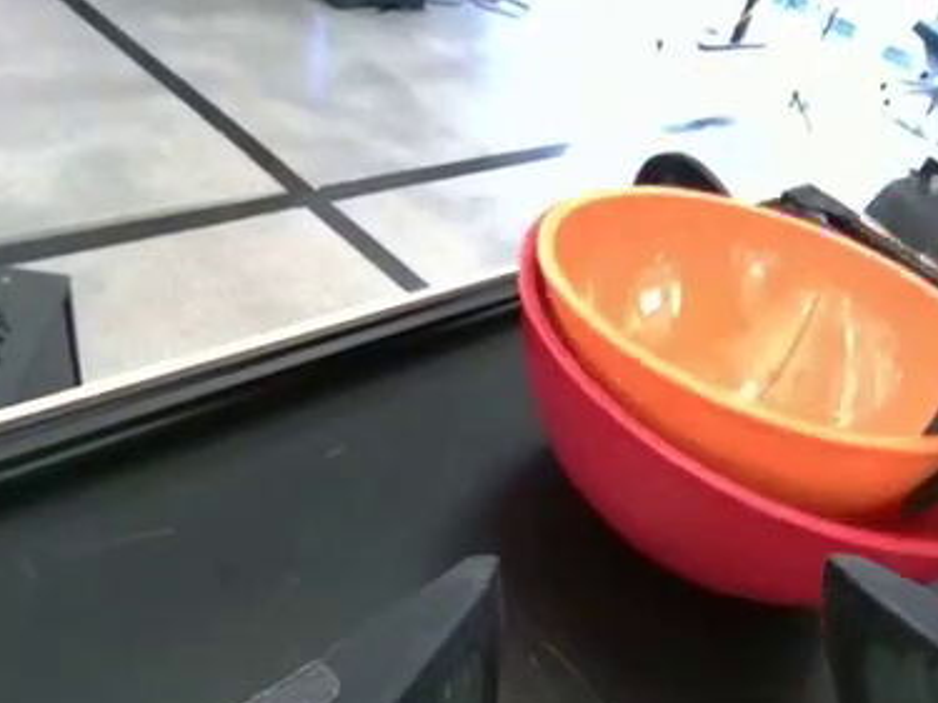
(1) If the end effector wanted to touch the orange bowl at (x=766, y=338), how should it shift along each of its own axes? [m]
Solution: The gripper should go 0.087 metres to the right, 0.036 metres down and 0.343 metres forward.
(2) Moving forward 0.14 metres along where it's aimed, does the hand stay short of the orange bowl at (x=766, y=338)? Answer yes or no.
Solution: yes
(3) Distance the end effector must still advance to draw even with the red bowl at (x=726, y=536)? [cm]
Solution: 17.5 centimetres from the fingertips.
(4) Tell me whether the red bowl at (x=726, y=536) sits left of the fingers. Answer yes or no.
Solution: no
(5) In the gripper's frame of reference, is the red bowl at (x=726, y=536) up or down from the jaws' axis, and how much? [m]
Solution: In gripper coordinates, the vertical correction needed to align with the red bowl at (x=726, y=536) is 0.075 metres down.
